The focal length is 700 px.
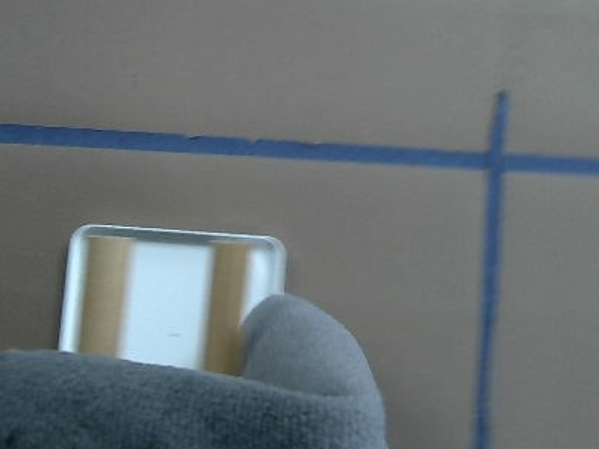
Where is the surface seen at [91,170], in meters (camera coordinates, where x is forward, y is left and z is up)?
(0.360, 0.107, 0.028)

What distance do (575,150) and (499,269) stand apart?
79 millimetres

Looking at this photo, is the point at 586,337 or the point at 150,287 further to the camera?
the point at 586,337

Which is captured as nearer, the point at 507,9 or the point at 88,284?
the point at 88,284

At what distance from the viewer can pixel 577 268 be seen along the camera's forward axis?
0.389m

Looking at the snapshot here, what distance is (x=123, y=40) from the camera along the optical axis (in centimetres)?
36.2

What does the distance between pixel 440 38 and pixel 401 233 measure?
0.108 meters

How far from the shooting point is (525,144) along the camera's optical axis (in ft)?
1.268

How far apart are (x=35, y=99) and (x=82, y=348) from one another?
0.130 meters

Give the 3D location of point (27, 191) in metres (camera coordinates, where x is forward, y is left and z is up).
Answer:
(0.356, 0.138, 0.017)

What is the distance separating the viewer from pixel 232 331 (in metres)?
0.366

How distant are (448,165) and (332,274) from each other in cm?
8.7

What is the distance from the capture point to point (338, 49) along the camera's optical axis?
0.375 m

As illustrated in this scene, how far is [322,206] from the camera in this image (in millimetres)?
374

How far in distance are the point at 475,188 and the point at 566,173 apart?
52 mm

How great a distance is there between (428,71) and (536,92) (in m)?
0.061

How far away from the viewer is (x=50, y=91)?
35.8 cm

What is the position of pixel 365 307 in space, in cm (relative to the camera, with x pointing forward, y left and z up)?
(37.6, -3.5, -4.4)

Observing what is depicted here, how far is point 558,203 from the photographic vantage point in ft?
1.274

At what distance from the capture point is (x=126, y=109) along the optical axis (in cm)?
36.2
